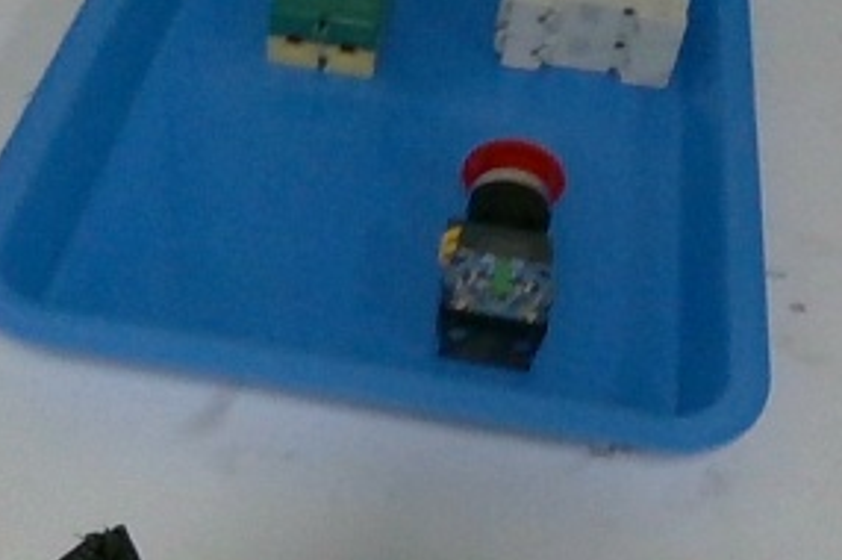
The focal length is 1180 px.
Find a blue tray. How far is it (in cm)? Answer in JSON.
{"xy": [204, 207], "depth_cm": 42.6}
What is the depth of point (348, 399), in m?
0.357
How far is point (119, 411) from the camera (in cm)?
37.2
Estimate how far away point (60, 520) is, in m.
0.346
